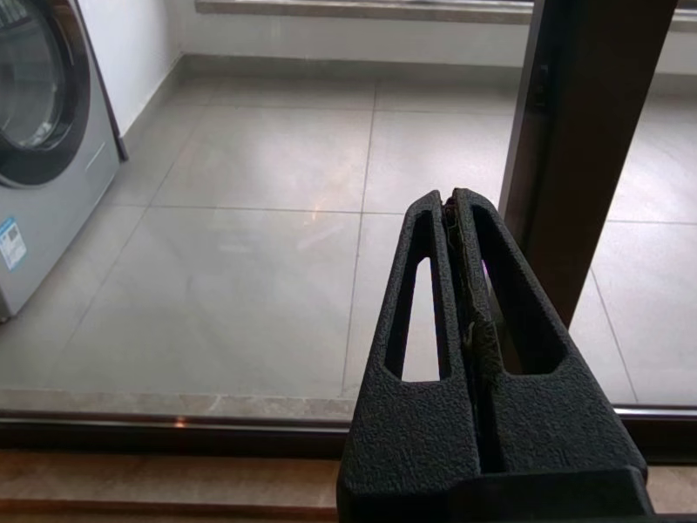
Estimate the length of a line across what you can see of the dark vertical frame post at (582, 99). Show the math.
Physical size ≈ 12.2 cm
Edge pixels: (523, 80), (638, 118)
Size in pixels = √((638 − 523)² + (118 − 80)²) = 121 px
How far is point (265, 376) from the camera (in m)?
1.186
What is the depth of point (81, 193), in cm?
144.4
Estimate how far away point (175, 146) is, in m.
1.802
